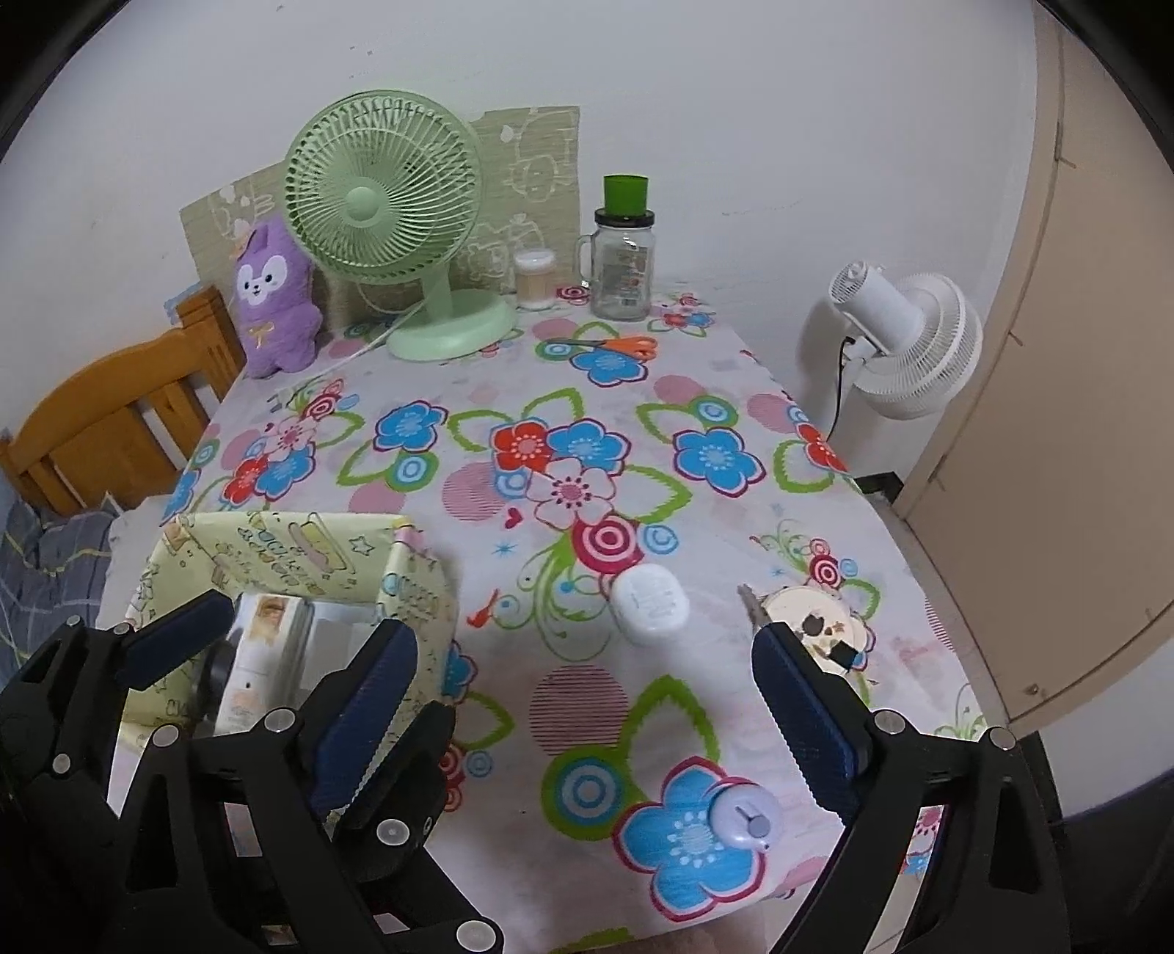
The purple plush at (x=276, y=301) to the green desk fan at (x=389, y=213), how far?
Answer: roughly 9.9 inches
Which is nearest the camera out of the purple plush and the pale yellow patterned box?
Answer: the pale yellow patterned box
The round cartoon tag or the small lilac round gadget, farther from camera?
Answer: the round cartoon tag
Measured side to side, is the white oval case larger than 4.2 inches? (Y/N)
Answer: N
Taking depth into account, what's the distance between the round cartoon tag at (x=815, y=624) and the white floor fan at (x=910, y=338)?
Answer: roughly 23.3 inches
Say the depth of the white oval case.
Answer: roughly 10.4 inches
